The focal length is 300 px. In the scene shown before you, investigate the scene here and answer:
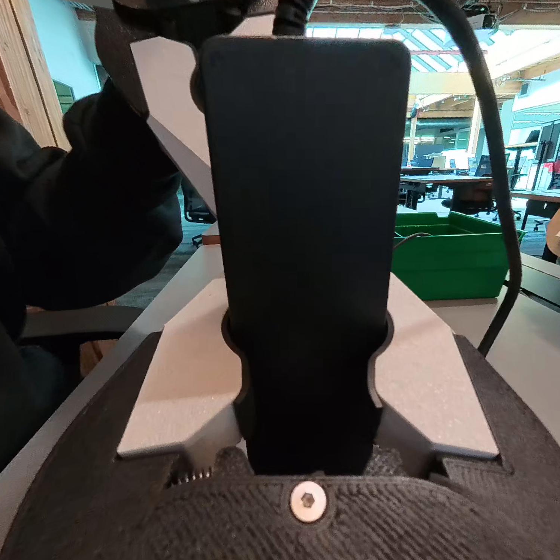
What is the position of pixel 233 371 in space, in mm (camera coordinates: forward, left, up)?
(78, 11, -24)

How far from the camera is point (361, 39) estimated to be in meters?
0.062

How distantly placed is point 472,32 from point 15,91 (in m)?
0.950

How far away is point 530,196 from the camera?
1.775 metres

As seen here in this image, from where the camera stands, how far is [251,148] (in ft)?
0.231

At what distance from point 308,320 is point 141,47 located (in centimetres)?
14.3

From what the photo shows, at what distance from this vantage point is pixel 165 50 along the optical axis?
141mm

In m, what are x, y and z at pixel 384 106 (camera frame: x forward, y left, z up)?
(0.065, -0.023, 0.038)

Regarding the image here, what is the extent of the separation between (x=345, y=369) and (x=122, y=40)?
16.7cm

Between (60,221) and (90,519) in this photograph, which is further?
(60,221)

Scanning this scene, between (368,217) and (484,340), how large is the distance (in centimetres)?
14.9

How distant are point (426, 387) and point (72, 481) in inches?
2.96

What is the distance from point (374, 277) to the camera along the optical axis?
8.1 centimetres

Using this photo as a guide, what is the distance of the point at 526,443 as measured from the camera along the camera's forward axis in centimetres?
5.6

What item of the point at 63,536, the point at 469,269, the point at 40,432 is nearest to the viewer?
the point at 63,536

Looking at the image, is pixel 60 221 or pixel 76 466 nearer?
pixel 76 466

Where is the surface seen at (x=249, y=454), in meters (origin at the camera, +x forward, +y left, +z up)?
(0.106, 0.010, -0.062)

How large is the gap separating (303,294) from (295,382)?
0.030 metres

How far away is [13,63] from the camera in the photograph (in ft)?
2.380

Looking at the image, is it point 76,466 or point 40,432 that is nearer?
point 76,466

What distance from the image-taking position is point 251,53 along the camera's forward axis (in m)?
0.064

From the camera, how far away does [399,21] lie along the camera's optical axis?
4.527 meters

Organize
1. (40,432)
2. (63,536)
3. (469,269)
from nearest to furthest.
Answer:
1. (63,536)
2. (40,432)
3. (469,269)
